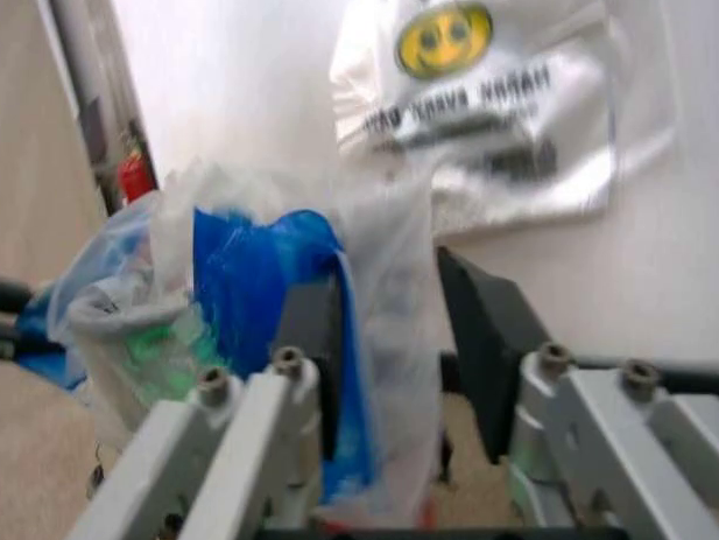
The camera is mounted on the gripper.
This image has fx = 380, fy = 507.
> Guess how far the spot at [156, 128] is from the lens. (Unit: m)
0.880 m or so.
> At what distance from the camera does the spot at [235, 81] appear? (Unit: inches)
27.4 in.
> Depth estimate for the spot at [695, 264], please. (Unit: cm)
The camera is 38.4 cm from the spot at [695, 264].
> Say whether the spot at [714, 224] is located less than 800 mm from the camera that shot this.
yep
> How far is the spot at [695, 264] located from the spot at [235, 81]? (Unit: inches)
27.4 in or so.
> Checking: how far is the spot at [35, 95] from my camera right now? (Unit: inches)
Maybe 67.2 in.
